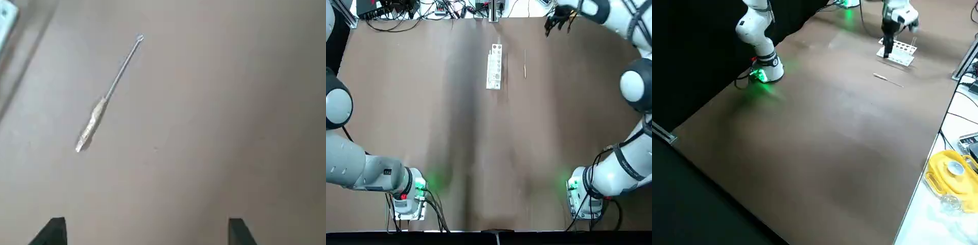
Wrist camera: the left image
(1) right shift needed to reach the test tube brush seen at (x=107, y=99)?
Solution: no
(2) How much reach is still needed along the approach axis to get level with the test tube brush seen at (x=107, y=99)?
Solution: around 0.262 m
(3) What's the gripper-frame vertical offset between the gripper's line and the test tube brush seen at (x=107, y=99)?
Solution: up 0.063 m
